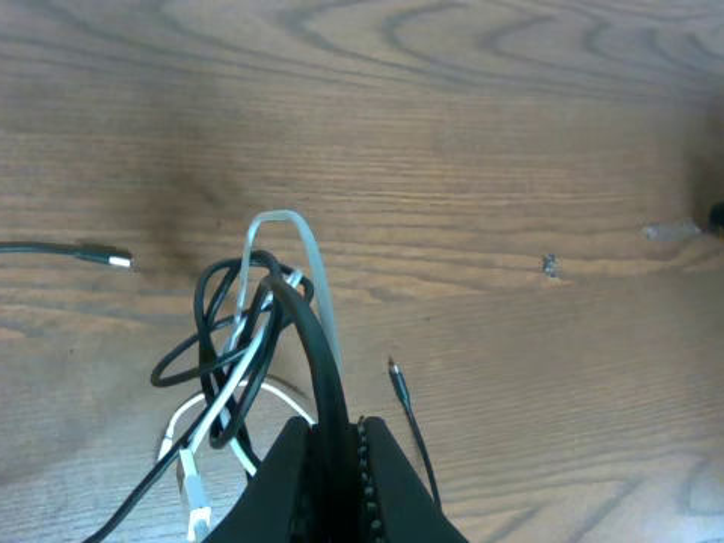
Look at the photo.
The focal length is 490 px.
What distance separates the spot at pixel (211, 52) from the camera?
38.2 centimetres

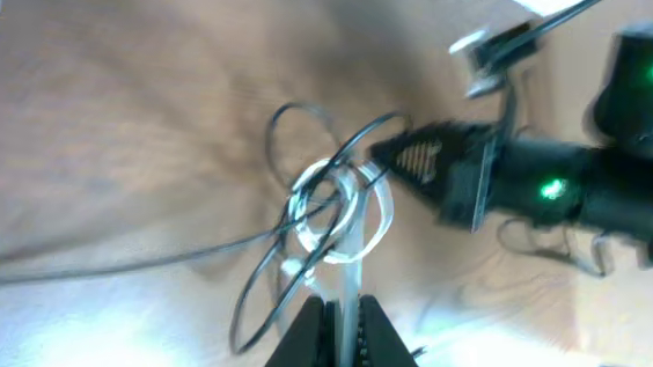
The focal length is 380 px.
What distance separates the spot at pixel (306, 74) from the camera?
41.4 centimetres

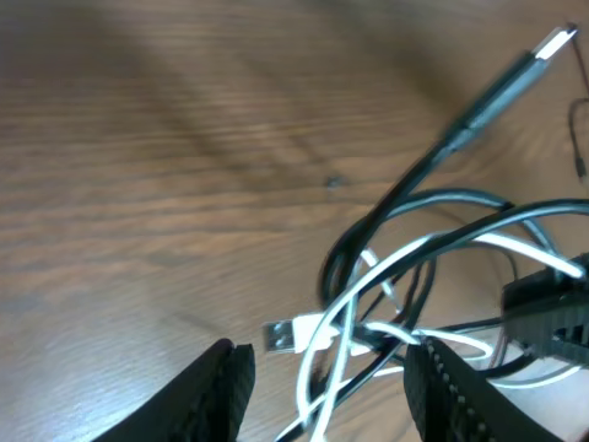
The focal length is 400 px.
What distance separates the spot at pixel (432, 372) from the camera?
8.2 centimetres

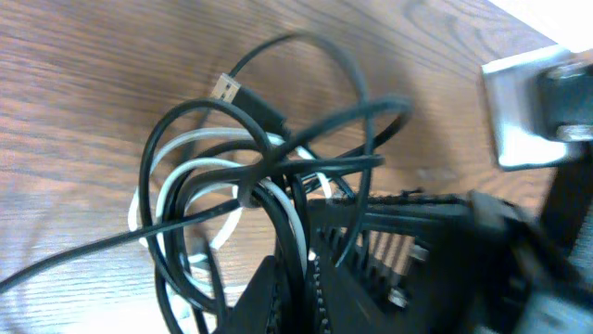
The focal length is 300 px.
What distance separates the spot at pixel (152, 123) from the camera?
23.4 centimetres

